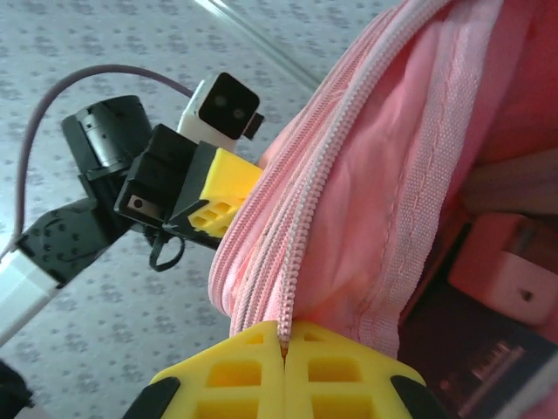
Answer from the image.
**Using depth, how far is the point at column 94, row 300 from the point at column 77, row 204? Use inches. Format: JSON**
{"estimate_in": 18.2}

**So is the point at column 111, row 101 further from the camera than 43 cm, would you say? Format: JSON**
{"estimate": false}

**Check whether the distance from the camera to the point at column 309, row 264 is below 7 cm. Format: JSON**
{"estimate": false}

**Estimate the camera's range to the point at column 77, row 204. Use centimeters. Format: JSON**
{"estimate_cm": 31.6}

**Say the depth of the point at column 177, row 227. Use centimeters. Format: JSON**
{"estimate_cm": 22.8}

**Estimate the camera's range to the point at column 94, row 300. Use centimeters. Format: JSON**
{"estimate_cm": 69.1}

